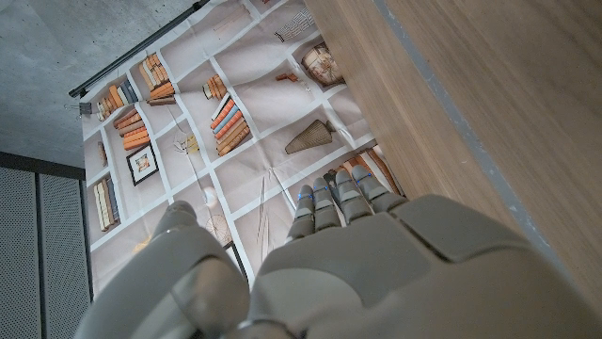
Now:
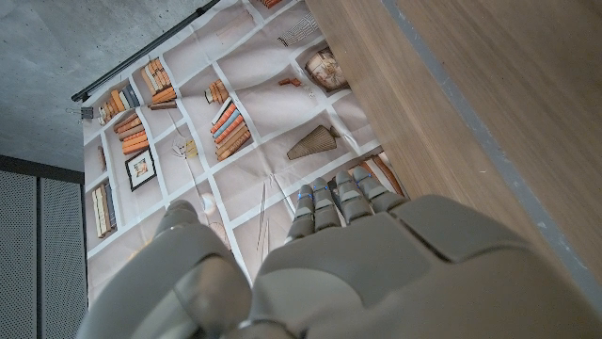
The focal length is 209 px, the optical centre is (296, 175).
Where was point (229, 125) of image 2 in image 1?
[228, 121]
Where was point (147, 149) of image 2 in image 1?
[148, 144]
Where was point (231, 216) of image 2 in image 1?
[232, 208]
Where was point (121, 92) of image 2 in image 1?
[119, 88]
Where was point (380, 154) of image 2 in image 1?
[374, 148]
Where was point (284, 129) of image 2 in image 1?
[282, 124]
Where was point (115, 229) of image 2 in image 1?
[118, 222]
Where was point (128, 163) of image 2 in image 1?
[129, 158]
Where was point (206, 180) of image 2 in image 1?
[208, 174]
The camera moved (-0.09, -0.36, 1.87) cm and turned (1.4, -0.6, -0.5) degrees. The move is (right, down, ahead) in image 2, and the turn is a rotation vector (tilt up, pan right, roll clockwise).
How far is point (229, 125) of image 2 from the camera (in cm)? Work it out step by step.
Same point in image 1: (228, 121)
Lens distortion: small
With the camera's turn undone = (228, 121) rotated by (-1.4, 0.6, 0.5) degrees = (231, 126)
Shift in x = 231 - 229 = 2 px, too small to triangulate
Depth by eye ≈ 59.8 cm
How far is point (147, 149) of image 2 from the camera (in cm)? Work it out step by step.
Same point in image 1: (148, 144)
Lens distortion: small
With the camera's turn undone = (148, 144) rotated by (-1.4, 0.6, 0.5) degrees = (152, 148)
Shift in x = 152 - 147 = 5 px, too small to triangulate
Depth by eye ≈ 64.6 cm
